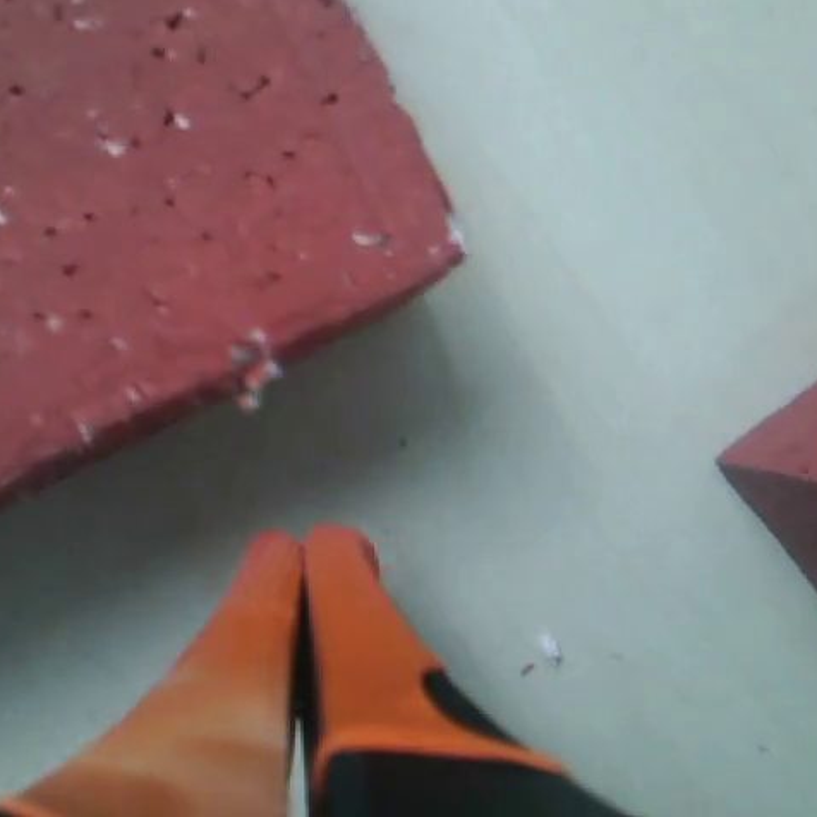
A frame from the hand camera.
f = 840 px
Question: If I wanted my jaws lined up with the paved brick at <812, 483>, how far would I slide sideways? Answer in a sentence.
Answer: Lining my fingers up with the paved brick at <812, 483> takes a sideways move of 7.1 centimetres right.

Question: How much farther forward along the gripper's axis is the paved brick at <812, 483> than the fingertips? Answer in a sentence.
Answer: Ignoring sideways offset, the paved brick at <812, 483> is ahead of the fingertips along the gripper's axis by 0.5 centimetres.

